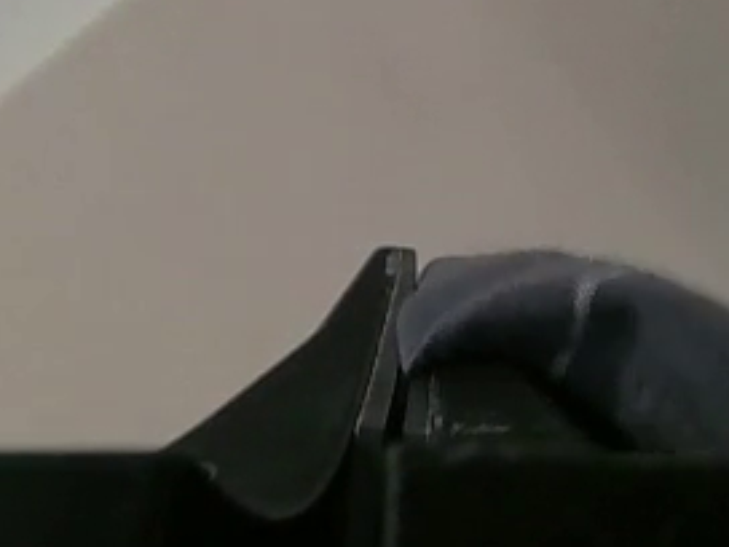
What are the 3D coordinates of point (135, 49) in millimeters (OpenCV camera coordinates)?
(-111, -110, 517)

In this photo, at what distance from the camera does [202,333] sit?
2.006 feet

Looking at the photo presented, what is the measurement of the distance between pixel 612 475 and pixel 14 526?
1.8cm

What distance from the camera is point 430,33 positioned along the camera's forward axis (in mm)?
523

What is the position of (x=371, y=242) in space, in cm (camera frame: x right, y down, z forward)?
(0.5, -1.8, 58.6)

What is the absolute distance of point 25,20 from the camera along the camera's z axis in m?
0.53

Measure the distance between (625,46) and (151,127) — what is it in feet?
0.81

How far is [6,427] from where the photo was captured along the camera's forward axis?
63.4cm

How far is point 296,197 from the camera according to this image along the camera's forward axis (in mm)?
568

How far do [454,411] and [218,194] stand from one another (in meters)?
0.49

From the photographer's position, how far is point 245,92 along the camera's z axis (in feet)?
1.75

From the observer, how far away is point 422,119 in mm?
548

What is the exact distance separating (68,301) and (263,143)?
0.466 ft

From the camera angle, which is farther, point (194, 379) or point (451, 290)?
point (194, 379)

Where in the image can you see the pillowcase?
(727, 368)

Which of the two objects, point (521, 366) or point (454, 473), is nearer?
point (454, 473)

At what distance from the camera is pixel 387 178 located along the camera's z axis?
56.5cm
